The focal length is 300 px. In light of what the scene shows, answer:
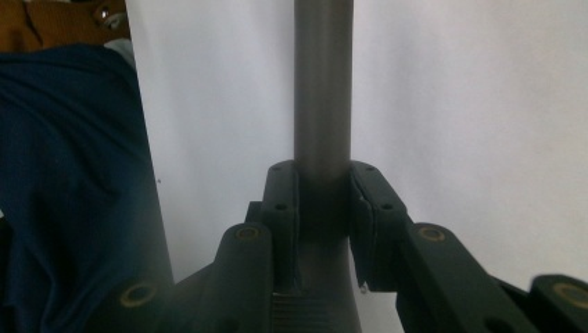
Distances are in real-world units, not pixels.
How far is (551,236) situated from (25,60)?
1.320 feet

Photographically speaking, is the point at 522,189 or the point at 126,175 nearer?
the point at 522,189

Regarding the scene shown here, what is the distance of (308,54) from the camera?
78 millimetres

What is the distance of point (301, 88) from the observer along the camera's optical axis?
80mm

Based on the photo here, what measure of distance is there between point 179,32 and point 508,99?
0.17 meters

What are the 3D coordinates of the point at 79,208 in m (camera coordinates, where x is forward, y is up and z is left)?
(0.223, -0.031, 0.159)

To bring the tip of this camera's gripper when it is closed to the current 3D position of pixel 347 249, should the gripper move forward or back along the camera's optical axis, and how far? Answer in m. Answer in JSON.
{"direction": "back", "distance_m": 0.021}

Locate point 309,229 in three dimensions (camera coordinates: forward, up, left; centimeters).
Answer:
(9.0, -1.9, -0.5)

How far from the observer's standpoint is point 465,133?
0.456 feet

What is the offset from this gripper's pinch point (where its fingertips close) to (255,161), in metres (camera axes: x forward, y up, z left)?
(0.045, 0.011, 0.028)

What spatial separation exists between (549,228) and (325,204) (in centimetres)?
11.5

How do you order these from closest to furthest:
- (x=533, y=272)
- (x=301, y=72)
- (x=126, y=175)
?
1. (x=301, y=72)
2. (x=533, y=272)
3. (x=126, y=175)

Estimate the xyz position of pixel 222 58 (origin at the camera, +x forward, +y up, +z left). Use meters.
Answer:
(0.161, 0.058, 0.038)

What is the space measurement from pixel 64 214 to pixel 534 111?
29.3cm

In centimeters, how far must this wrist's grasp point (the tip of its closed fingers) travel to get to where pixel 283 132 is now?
5.2

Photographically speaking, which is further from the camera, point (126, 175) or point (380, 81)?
point (126, 175)

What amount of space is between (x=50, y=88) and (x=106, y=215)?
11.7 cm

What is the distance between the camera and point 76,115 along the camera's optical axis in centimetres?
23.8

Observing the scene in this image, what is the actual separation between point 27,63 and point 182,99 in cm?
20.8

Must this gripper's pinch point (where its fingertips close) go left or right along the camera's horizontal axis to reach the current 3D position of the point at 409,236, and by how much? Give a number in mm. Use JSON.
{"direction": "right", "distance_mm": 18}

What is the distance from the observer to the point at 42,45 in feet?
1.00

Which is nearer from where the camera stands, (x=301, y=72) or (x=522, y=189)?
(x=301, y=72)

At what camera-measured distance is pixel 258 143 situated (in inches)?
6.20

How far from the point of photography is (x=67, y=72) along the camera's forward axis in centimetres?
25.7

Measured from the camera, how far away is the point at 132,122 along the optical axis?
0.25m

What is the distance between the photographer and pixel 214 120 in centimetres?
16.2

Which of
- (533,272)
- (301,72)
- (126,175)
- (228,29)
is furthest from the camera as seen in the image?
(126,175)
